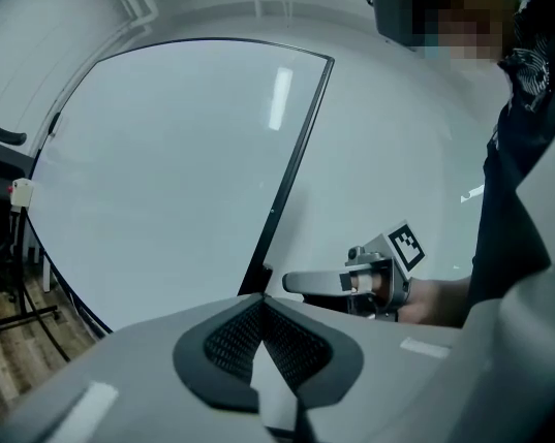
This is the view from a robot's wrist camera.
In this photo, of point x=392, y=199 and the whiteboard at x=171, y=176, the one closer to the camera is the whiteboard at x=171, y=176.
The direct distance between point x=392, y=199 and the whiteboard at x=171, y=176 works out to 914 millimetres.
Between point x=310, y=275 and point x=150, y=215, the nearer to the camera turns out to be point x=310, y=275.
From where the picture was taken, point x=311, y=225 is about 689 millimetres away.
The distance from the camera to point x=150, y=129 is 287 millimetres.
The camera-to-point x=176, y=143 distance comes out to 288 millimetres.
